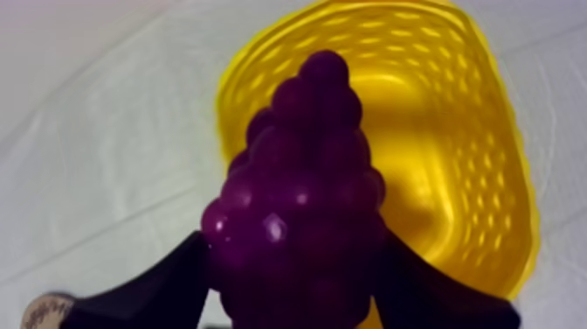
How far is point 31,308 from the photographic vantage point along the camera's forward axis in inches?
12.85

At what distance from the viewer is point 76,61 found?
0.35 metres

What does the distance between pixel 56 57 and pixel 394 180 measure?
1.425ft

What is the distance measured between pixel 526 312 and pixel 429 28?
27.1cm

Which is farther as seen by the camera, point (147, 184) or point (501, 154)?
point (147, 184)

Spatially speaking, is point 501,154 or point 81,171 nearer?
point 501,154

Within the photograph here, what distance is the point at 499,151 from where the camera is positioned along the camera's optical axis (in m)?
0.21

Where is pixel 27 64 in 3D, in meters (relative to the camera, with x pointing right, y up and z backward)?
(-0.392, 0.145, -0.350)

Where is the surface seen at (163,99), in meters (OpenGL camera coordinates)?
(-0.144, 0.069, -0.327)

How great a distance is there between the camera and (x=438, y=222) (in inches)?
10.75

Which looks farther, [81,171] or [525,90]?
[81,171]

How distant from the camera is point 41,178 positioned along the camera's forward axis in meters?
0.35

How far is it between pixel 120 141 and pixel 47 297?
0.768 ft

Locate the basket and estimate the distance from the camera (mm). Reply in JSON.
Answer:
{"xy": [445, 166], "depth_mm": 272}

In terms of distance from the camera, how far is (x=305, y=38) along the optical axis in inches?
8.74

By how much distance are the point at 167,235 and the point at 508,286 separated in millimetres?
297

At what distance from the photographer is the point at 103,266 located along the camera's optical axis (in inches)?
12.64

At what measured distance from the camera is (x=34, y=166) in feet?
1.16
